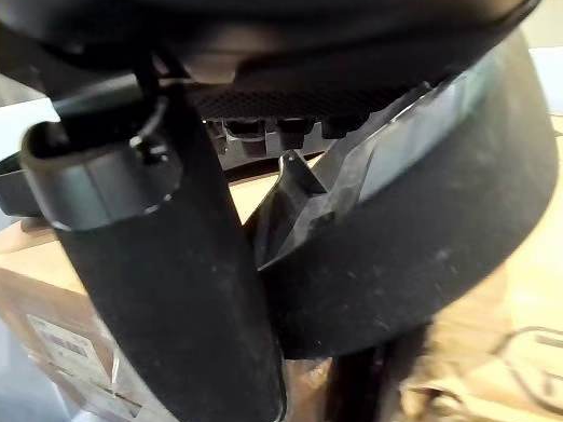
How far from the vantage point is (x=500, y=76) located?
84mm

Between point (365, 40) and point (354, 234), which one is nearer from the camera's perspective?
point (365, 40)

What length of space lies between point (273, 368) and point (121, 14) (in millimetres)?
74

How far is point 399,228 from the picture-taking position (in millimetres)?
77

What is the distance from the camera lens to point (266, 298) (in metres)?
0.079

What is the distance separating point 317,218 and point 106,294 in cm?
5.2

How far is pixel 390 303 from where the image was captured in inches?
3.13

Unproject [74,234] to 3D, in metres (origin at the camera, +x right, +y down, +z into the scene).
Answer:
(-0.036, 0.004, 0.055)

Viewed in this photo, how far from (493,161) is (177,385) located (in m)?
0.089

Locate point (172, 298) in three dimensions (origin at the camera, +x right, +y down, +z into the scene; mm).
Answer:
(-21, 17, 61)

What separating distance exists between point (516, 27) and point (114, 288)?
85mm

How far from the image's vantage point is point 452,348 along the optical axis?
0.086 metres

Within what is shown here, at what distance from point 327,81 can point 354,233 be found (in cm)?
3.4

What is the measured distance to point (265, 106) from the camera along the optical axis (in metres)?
0.071

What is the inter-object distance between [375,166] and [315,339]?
47mm

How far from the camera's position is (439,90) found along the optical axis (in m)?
0.079

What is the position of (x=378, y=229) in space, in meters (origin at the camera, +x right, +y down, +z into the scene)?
(0.023, 0.004, 0.077)

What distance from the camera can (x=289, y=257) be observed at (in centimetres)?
8.2

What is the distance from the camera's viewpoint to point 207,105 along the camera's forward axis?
0.068 metres

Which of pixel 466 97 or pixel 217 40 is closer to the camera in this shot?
pixel 217 40
